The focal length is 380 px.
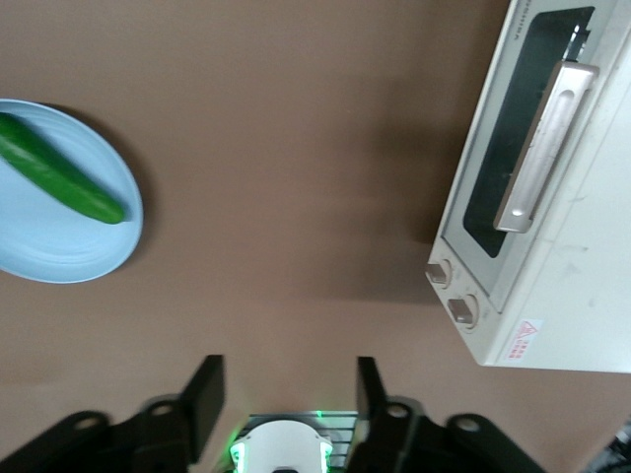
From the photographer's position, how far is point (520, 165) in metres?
0.302

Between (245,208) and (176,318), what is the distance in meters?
0.208

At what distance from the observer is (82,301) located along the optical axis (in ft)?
1.743

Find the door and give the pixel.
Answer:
(513, 167)

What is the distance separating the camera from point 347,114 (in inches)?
17.71

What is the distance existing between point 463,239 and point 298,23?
0.300 meters

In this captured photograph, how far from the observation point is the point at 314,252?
1.748 ft

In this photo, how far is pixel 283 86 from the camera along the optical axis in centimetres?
42.8

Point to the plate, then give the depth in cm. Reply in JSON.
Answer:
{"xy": [60, 246], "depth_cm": 48.3}

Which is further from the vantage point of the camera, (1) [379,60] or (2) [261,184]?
(2) [261,184]

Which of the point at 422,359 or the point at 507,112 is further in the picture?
the point at 422,359

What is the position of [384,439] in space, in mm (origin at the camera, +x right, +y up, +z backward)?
(15, -48, -90)

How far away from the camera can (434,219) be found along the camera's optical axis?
0.527 m

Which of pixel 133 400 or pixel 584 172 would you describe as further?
pixel 133 400

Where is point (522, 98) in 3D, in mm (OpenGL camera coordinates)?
(190, 131, -355)

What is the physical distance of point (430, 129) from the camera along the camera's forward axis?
46.7 centimetres

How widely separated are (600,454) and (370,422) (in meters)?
1.057

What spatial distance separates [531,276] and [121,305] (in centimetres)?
51.8

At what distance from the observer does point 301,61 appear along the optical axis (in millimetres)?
418
